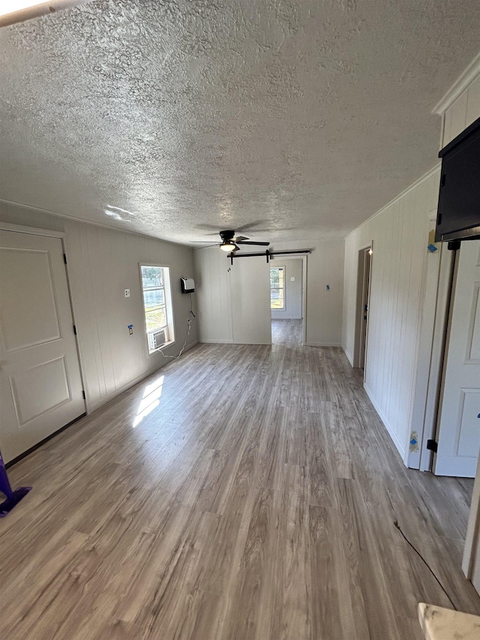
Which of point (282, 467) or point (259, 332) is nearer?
point (282, 467)

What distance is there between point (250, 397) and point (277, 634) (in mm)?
2401

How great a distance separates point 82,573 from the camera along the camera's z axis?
1.44 m

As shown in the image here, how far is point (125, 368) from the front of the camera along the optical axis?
3883mm

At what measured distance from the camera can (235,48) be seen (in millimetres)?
819

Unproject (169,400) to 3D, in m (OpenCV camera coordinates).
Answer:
(-1.00, 1.14, 3.52)

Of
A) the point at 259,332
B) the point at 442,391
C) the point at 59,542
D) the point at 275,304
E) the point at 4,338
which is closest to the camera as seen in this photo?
the point at 59,542

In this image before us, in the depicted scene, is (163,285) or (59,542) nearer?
(59,542)

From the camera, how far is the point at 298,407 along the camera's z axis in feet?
10.6

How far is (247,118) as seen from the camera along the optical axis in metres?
1.18

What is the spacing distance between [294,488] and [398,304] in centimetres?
192

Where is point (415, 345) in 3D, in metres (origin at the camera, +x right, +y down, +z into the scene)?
(1.47, 0.21, 2.08)

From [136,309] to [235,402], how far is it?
2.24 m

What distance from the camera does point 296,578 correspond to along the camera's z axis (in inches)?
54.7

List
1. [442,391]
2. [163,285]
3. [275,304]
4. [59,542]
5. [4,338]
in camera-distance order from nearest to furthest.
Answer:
[59,542] < [442,391] < [4,338] < [163,285] < [275,304]

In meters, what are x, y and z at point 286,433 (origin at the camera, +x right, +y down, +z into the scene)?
(0.50, 1.23, 2.69)

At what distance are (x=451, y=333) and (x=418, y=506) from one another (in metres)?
1.27

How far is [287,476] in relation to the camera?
6.91ft

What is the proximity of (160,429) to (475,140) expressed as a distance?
10.6 ft

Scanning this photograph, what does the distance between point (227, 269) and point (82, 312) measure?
352 centimetres

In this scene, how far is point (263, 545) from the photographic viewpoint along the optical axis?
1.56 metres

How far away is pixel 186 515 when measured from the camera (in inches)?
70.2

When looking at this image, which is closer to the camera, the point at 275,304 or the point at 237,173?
the point at 237,173
